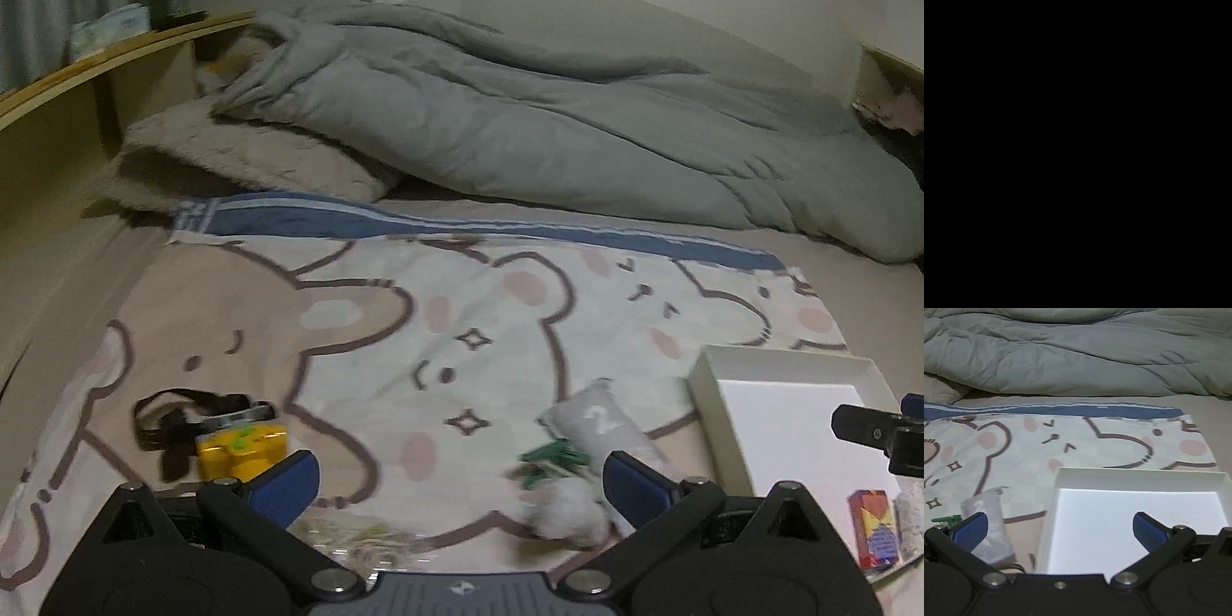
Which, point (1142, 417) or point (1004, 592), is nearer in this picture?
point (1004, 592)

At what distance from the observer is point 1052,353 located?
656 millimetres

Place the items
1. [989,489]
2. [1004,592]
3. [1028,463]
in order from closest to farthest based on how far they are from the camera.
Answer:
[1004,592], [989,489], [1028,463]

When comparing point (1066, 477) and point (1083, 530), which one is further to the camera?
point (1066, 477)

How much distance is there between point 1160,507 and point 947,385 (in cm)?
70.7

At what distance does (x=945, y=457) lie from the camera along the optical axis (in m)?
0.45

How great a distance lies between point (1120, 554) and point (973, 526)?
0.849 ft

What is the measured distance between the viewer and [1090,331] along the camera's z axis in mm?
702

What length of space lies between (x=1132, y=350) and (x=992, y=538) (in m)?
0.66

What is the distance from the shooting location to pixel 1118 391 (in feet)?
2.18

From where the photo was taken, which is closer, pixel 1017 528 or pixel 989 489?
pixel 1017 528

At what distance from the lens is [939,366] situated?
559mm

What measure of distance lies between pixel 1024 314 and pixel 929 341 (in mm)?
405

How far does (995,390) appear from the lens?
660mm

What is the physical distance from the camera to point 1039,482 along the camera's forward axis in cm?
40.9

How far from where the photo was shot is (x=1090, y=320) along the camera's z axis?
83.6 cm

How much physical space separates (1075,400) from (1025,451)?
0.940ft

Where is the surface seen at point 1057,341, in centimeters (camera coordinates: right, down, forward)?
(-6.4, -40.3, 67.3)

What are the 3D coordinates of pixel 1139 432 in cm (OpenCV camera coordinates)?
(14.7, -6.9, 51.8)

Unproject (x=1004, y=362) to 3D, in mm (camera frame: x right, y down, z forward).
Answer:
(-229, -313, 633)

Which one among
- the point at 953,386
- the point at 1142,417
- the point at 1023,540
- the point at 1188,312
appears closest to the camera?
the point at 1023,540

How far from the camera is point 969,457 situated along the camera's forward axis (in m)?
0.45

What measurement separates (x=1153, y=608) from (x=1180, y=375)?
771mm
